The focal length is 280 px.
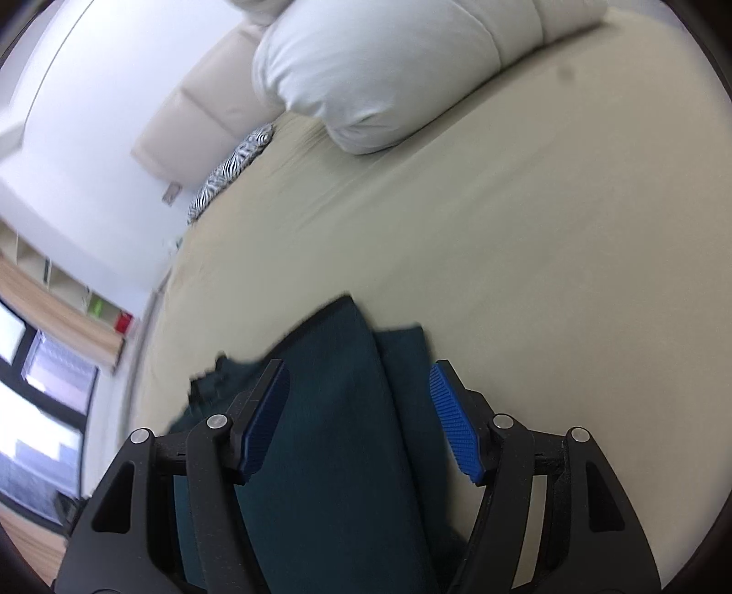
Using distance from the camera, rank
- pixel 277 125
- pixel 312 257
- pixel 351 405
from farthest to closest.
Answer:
pixel 277 125, pixel 312 257, pixel 351 405

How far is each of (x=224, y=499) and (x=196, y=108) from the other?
5.452 feet

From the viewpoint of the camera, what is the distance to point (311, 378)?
0.716 ft

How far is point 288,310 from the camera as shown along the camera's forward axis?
0.293 meters

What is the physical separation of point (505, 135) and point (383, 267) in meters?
0.175

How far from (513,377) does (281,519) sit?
19.6 centimetres

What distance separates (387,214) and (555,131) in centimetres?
18.4

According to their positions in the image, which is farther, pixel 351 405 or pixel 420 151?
pixel 420 151

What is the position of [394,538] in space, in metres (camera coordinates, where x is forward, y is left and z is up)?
(0.116, -0.020, -0.134)

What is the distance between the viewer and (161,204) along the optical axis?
157.2cm

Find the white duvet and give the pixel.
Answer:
(389,69)

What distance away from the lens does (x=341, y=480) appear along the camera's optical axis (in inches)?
6.18

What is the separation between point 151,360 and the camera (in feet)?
2.003

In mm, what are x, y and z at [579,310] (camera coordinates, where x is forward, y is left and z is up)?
(122, -122, -7)

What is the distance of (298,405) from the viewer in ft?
0.694

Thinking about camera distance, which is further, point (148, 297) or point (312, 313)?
point (148, 297)

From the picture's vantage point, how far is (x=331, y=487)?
0.158m

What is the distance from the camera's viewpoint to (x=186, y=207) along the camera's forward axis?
1651 millimetres
